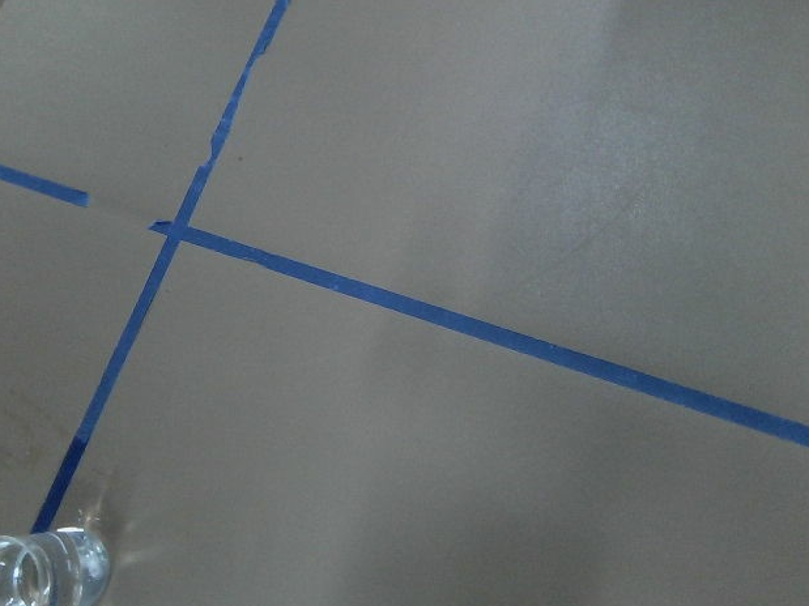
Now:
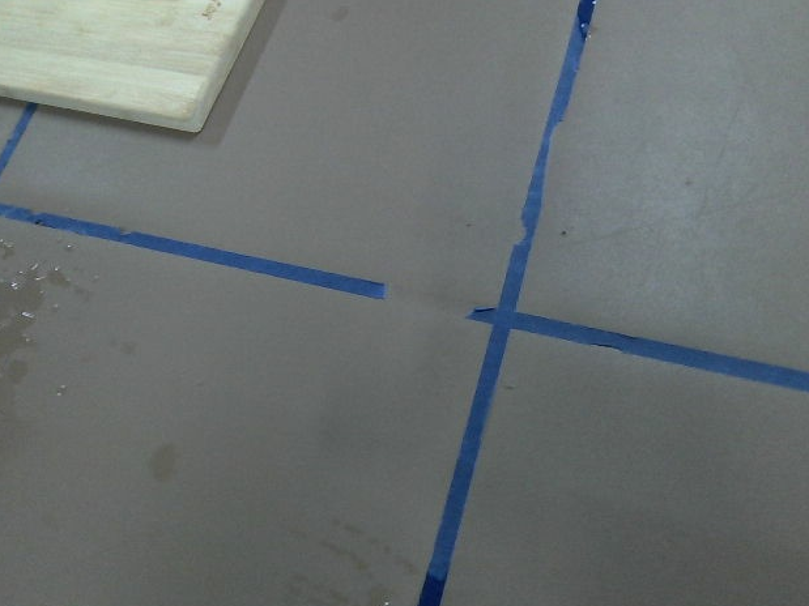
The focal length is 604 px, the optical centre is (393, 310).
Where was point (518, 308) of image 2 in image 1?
[190, 223]
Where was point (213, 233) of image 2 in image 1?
out of view
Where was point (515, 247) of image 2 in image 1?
[199, 168]
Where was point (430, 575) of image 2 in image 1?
[76, 438]
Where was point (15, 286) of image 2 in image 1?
out of view
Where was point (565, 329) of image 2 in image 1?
[222, 244]
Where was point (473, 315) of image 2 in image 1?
[153, 226]
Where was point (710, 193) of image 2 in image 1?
[366, 133]
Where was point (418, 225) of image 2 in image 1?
[125, 141]
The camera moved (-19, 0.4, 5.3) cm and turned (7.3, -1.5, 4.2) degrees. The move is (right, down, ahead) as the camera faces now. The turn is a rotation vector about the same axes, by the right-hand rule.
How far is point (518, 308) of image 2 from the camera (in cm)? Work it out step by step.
Match in image 1: (190, 223)
Lens distortion: small
Corrected for the turn = (190, 223) rotated by (-7.3, 1.5, -4.2) degrees = (206, 315)
Shift in x = 206 - 518 = -312 px
Pixels from centre = 206 - 393 = -187 px
Depth = (focal length * move right - pixels from centre * move ahead) / shift = (604 * (-19) - (-187) * 5.3) / (-312) = (-11476 - (-991.1)) / (-312) = -10484.9 / (-312) = 33.6 cm
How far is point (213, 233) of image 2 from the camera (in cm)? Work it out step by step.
Match in image 1: out of view, so can't triangulate
Depth ≈ 39.6 cm
